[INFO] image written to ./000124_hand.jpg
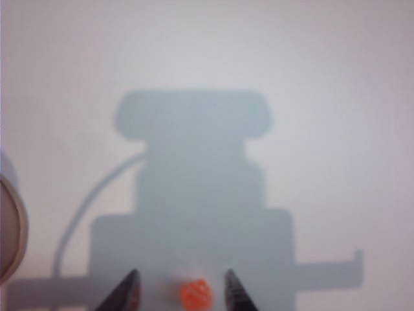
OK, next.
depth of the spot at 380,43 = 18cm
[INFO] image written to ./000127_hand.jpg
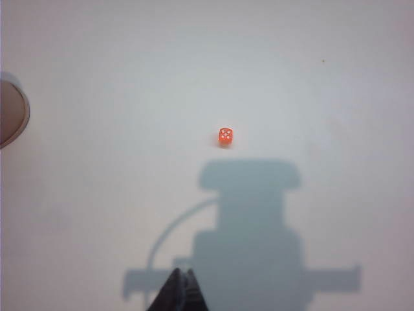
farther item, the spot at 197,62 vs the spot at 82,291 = the spot at 197,62
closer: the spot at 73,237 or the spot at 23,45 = the spot at 73,237
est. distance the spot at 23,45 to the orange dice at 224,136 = 23cm
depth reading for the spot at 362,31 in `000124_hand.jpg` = 18cm
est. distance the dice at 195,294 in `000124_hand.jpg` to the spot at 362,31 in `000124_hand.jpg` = 18cm
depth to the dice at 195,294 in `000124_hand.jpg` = 15cm
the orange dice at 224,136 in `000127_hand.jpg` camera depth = 27cm
